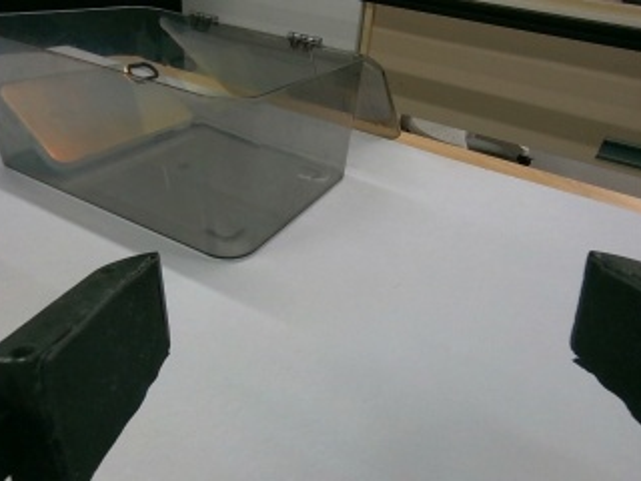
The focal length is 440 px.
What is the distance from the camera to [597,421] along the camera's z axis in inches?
7.55

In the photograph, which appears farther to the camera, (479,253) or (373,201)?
(373,201)

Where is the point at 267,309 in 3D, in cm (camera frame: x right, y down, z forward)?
(-2.8, 3.7, 23.2)

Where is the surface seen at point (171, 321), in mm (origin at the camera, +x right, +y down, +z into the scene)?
(-74, 40, 218)

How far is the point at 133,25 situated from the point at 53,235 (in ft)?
0.74

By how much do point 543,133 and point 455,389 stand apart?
4.340 ft

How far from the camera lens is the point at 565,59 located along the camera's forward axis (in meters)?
1.17

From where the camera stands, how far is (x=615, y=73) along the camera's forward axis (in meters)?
1.13

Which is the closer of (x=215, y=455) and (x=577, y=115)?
(x=215, y=455)

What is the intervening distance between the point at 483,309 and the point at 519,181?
202mm

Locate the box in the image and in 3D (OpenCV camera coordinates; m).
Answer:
[179, 129], at (-0.072, -0.057, 0.223)

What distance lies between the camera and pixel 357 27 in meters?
1.40

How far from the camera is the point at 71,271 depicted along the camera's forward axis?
0.24 meters

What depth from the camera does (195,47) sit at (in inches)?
15.65

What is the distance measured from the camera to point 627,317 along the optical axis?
0.08m

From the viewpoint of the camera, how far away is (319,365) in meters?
0.20

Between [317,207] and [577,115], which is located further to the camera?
[577,115]

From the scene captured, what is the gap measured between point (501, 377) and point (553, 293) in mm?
89
